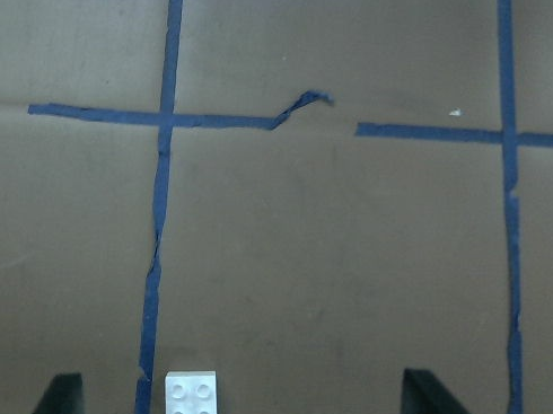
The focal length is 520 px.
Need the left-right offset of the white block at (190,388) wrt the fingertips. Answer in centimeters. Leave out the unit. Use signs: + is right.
-2.0
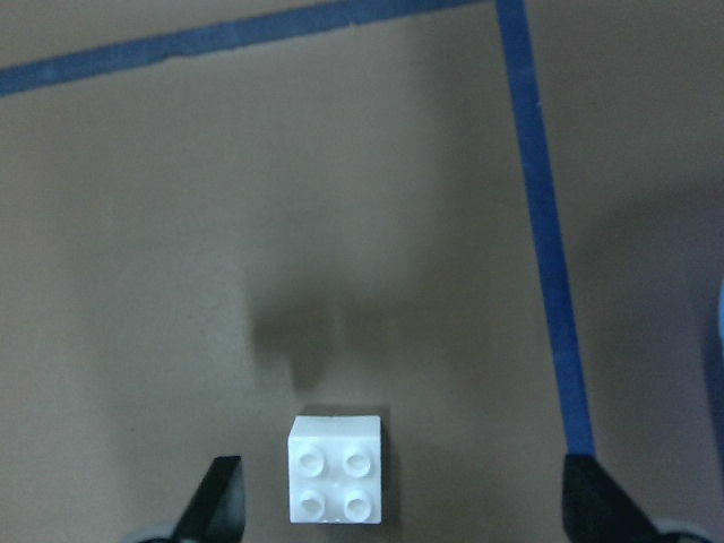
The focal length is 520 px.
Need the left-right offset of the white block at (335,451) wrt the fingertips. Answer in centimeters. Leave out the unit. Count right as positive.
-2.2
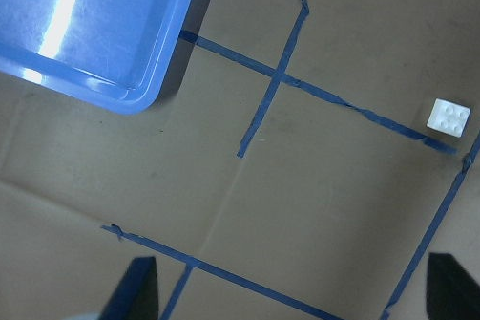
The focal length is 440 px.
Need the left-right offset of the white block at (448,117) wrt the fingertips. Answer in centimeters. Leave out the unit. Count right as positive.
+19.3
